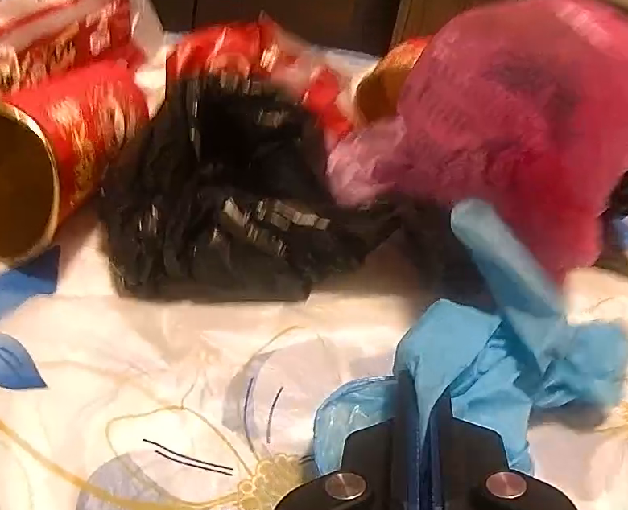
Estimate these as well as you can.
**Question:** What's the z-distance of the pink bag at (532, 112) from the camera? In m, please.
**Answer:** 0.136 meters

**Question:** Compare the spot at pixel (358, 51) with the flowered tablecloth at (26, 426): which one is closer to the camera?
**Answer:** the flowered tablecloth at (26, 426)

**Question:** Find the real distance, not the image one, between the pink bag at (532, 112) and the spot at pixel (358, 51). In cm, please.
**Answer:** 80.0 centimeters

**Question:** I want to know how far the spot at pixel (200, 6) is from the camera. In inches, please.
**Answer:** 35.8 inches

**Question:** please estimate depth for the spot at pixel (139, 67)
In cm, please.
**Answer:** 26.7 centimeters

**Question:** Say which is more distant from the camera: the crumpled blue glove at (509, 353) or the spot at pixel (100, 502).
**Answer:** the crumpled blue glove at (509, 353)

